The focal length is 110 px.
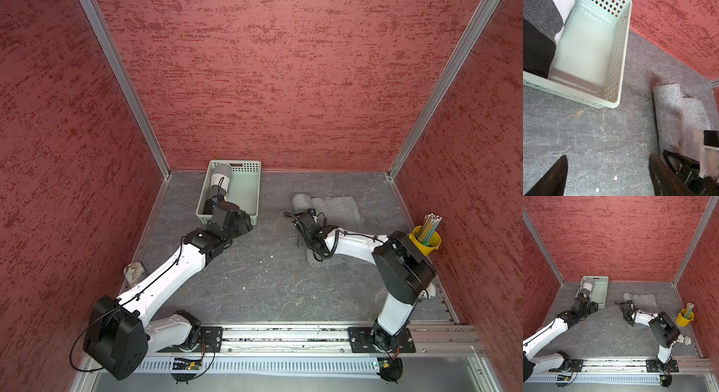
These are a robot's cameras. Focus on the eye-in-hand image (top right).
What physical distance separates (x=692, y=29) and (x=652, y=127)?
390 millimetres

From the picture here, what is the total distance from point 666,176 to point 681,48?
1.943ft

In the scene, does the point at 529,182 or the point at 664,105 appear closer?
the point at 529,182

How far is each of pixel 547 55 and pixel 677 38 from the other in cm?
51.1

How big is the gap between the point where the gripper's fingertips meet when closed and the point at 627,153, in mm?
223

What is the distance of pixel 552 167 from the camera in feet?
0.237

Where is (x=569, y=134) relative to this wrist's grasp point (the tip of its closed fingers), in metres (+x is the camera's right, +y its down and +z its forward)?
(-0.104, 0.026, 0.136)

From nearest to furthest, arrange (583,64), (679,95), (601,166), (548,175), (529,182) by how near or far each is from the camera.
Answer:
(548,175), (529,182), (601,166), (583,64), (679,95)

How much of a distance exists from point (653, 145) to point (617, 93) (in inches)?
8.51

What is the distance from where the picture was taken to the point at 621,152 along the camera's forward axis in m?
0.290

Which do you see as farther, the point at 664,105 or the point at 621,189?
the point at 664,105

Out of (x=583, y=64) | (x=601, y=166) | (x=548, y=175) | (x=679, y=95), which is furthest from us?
(x=679, y=95)

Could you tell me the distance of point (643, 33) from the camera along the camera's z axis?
0.485 metres

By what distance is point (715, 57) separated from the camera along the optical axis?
58.5 cm

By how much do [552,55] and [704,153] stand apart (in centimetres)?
37.4

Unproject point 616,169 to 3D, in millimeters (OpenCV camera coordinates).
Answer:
(-13, 164, 270)

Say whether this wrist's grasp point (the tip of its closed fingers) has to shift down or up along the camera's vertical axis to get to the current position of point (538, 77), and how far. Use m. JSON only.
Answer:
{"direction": "up", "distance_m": 0.079}

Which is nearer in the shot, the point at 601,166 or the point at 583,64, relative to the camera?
the point at 601,166

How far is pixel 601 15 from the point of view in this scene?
363 mm

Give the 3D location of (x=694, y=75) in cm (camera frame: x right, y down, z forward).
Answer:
(37.7, -11.0, 62.1)

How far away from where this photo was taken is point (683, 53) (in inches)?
22.44

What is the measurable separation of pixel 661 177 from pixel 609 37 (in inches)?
14.82

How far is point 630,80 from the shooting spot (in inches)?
14.65

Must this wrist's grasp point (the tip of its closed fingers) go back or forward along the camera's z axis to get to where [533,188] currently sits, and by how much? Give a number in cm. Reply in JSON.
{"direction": "back", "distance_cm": 3.8}

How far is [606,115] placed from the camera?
291 millimetres

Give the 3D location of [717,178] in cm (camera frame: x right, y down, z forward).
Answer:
(19.2, 15.2, 24.6)

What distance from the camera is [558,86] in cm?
16.6
